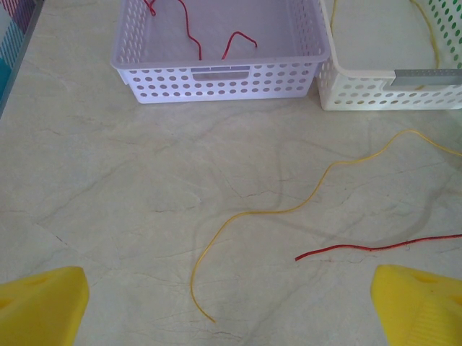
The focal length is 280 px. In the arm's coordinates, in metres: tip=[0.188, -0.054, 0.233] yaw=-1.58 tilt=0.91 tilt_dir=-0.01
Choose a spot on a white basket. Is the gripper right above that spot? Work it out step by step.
White basket: at (154, 55)
Spot straight below the gripper: (228, 302)
Gap right in the image ~ -0.109 m
Gap up in the image ~ 0.346 m
Image right, in the arm's axes = (cos(yaw), sin(yaw)) = (cos(-1.58), sin(-1.58)) = (-0.009, -1.000)
Image up, in the arm's axes = (-sin(yaw), cos(yaw)) = (1.000, -0.009)
Move = gap right * image right + gap up * image up = -0.109 * (-0.009, -1.000) + 0.346 * (1.000, -0.009) = (0.347, 0.106) m
Target = tip + move = (0.188, -0.054) + (0.347, 0.106) = (0.535, 0.052) m
Length of the move = sqrt(0.347**2 + 0.106**2) = 0.363 m
Lined up (within 0.02 m)? 0.363 >= 0.02, so no
